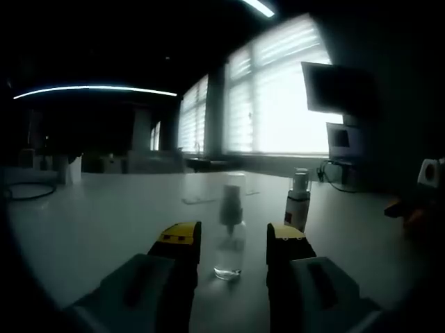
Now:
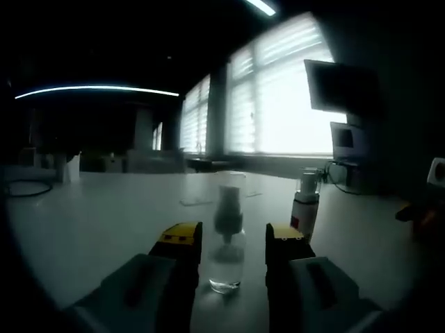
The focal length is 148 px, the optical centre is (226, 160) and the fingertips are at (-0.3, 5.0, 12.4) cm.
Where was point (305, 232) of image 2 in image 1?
[298, 226]
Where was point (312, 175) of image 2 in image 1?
[303, 175]
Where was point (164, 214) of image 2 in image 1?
[164, 213]
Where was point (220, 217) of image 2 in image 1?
[225, 210]
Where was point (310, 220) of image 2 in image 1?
[302, 215]
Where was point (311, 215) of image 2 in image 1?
[303, 211]
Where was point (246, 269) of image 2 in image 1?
[246, 260]
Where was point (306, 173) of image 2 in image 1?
[297, 173]
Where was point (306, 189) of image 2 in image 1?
[298, 187]
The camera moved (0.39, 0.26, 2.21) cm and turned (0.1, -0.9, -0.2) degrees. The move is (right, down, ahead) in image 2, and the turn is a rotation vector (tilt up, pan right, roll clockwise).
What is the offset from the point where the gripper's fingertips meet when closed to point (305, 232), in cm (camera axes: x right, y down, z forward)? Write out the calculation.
In image 1: (298, 226)
Lens distortion: too large to triangulate
Depth by eye ≈ 14.8 cm
Right of the camera ≈ 9.8 cm
Down from the camera ≈ 8.8 cm
Offset = (right, down, depth) − fingertips = (9.8, 8.8, 14.8) − (-0.3, 5.0, 12.4) = (10.1, 3.8, 2.4) cm
Is that point where the fingertips would close? no
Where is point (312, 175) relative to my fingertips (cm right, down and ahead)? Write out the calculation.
In image 1: (303, 175)
Lens distortion: too large to triangulate
Depth by eye ≈ 15.4 cm
Right of the camera ≈ 10.3 cm
Down from the camera ≈ 1.8 cm
Offset = (right, down, depth) − fingertips = (10.3, 1.8, 15.4) − (-0.3, 5.0, 12.4) = (10.6, -3.2, 3.0) cm
Is that point where the fingertips would close? no
